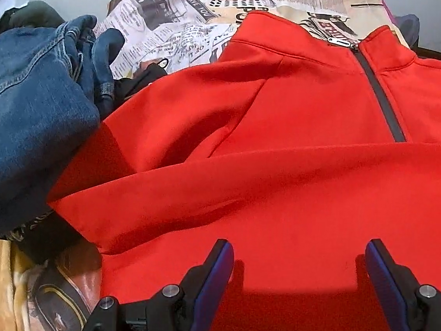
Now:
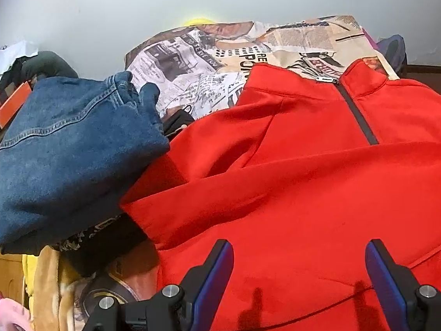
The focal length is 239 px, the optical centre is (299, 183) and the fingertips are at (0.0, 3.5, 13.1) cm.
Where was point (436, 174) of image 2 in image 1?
out of view
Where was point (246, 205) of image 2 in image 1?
[215, 210]
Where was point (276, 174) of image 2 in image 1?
[263, 170]
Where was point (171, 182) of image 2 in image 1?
[108, 173]
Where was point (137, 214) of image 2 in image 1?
[67, 215]
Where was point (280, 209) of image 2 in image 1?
[265, 221]
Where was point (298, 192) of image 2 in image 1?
[292, 199]
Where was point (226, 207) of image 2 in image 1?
[184, 214]
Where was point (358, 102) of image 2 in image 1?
[381, 78]
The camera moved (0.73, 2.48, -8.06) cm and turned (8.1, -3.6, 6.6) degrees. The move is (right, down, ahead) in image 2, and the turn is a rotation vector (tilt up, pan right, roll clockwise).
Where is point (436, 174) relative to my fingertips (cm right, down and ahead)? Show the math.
In image 1: out of view, so can't triangulate
Depth by eye ≈ 22.8 cm
Right of the camera ≈ 14.8 cm
Down from the camera ≈ -1.0 cm
Offset = (right, down, depth) − fingertips = (14.8, -1.0, 22.8) − (0.0, 3.5, 13.1) = (14.8, -4.5, 9.7) cm
Between the fingers? no
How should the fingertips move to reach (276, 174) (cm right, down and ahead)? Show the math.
In image 1: (263, 170)
Lens distortion: small
Corrected for the turn = (263, 170) rotated by (-8.1, 3.6, -6.6) degrees = (279, 207)
Disparity in y = 207 − 174 = 33 px
Pixels from centre = 207 − 183 = 24 px
Depth = (focal length × move down − pixels from centre × move ahead) ÷ disparity = (239 × 2.48 − 24 × (-8.06)) ÷ 33 = (592.72 − (-193.44)) ÷ 33 = 786.16 ÷ 33 = 23.8 cm
Right of the camera = (x − centre x) × depth ÷ focal length = (276 − 299) × 23.8 ÷ 239 = -2.3 cm
Down from the camera = (y − centre y) × depth ÷ focal length = (174 − 183) × 23.8 ÷ 239 = -0.9 cm
Offset = (right, down, depth) − fingertips = (-2.3, -0.9, 23.8) − (0.0, 3.5, 13.1) = (-2.3, -4.4, 10.7) cm
Between the fingers? no
